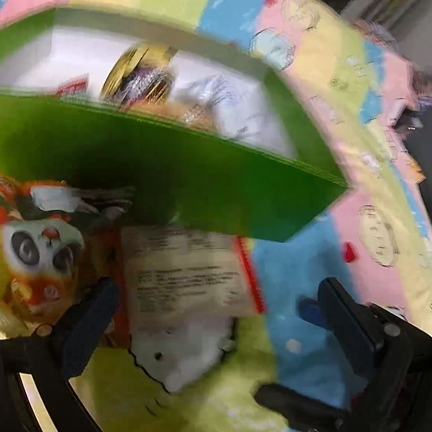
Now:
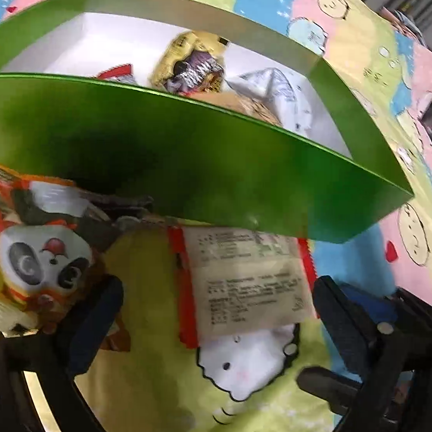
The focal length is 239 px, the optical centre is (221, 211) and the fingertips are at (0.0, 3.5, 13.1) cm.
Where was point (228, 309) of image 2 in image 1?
[156, 298]
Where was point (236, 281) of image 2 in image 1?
[164, 272]
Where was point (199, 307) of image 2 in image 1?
[130, 296]
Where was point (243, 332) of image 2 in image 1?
[174, 323]
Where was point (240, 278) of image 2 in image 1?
[168, 269]
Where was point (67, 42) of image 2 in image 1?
[36, 54]
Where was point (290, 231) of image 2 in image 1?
[230, 230]
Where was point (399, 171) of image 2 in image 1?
[335, 168]
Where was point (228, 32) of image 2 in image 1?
[179, 43]
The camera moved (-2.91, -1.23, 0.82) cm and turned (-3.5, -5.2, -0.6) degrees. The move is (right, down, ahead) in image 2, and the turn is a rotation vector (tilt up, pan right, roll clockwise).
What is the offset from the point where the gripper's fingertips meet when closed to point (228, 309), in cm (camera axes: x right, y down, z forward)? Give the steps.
In image 1: (156, 298)
Lens distortion: too large to triangulate
Estimated depth ≈ 11.9 cm
Right of the camera ≈ 0.4 cm
Down from the camera ≈ 5.2 cm
From the fingertips = (right, down, depth) − fingertips = (0.4, 5.2, 11.9) − (0.0, 3.5, 13.1) = (0.4, 1.7, -1.2) cm
Between the fingers? maybe
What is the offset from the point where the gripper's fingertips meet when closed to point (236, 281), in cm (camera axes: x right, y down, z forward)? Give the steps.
In image 1: (164, 272)
Lens distortion: small
Without the rotation = (164, 272) rotated by (3.5, 5.2, 0.6) degrees = (187, 255)
Parallax in x = 187 − 236 = -49 px
Pixels from centre = 187 − 221 = -34 px
Depth = (focal length × move right − pixels from centre × move ahead) / parallax = (239 × (-2.91) − (-34) × 0.82) / (-49) = (-695.49 − (-27.88)) / (-49) = -667.61 / (-49) = 13.6 cm
Right of the camera = (x − centre x) × depth / focal length = (236 − 221) × 13.6 / 239 = 0.9 cm
Down from the camera = (y − centre y) × depth / focal length = (281 − 211) × 13.6 / 239 = 4.0 cm
From the fingertips = (right, down, depth) − fingertips = (0.9, 4.0, 13.6) − (0.0, 3.5, 13.1) = (0.9, 0.5, 0.5) cm
Between the fingers? yes
